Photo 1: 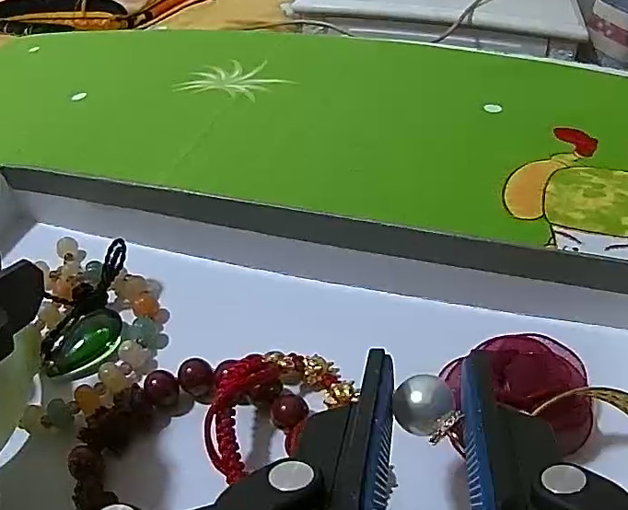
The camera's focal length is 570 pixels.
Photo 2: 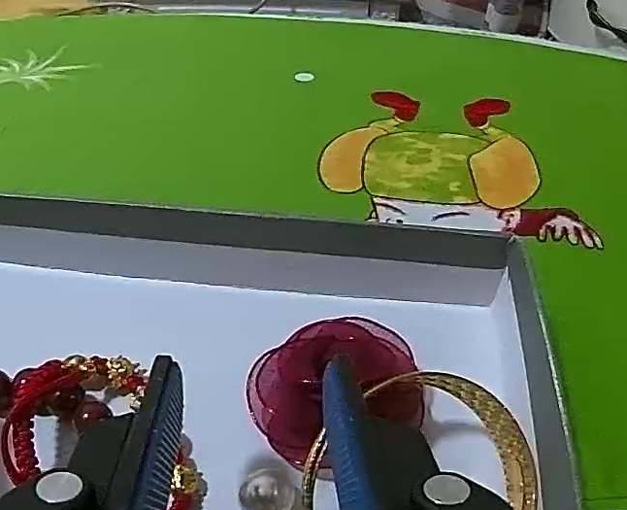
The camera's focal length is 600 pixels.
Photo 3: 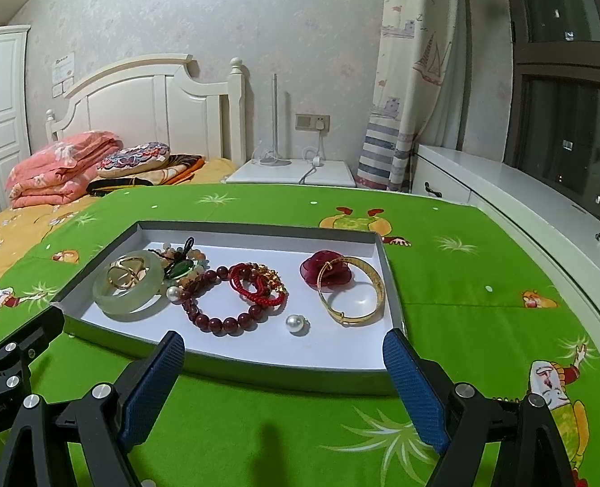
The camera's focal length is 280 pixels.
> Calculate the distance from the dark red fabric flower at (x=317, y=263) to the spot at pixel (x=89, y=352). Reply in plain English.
Approximately 21.9cm.
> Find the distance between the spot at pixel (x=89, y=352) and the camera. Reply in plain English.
Its depth is about 16.7cm.
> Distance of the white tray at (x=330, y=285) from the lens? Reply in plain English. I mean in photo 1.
It's roughly 21.0cm from the lens.
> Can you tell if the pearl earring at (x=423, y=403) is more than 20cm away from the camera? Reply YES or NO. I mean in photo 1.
NO
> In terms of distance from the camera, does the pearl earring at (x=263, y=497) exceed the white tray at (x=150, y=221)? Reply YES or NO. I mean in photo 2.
NO
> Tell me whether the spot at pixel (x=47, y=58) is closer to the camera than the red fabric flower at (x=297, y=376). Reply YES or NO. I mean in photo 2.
NO
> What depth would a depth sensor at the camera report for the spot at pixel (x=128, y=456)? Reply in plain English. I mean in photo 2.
Somewhere near 8.5cm.
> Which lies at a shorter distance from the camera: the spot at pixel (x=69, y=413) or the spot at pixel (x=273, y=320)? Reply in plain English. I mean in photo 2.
Going with the spot at pixel (x=69, y=413).
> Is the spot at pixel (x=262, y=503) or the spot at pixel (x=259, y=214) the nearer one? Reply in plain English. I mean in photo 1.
I'd say the spot at pixel (x=262, y=503).
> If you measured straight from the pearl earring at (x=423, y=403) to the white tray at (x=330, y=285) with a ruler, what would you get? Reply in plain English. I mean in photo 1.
roughly 10.2cm
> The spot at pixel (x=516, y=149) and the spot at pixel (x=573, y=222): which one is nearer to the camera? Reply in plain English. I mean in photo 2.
The spot at pixel (x=573, y=222), it seems.
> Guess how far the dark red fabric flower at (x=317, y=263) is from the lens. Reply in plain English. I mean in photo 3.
25.0cm or so.
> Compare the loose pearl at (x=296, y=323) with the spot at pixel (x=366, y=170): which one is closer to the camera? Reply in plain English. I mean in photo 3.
The loose pearl at (x=296, y=323).
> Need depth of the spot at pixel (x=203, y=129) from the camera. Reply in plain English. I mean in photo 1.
31.0cm from the camera.
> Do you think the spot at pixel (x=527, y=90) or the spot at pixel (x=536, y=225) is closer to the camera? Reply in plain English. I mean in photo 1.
The spot at pixel (x=536, y=225) is nearer the lens.
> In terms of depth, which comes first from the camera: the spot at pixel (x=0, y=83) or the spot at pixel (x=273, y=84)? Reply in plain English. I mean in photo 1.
The spot at pixel (x=273, y=84) sits closer.
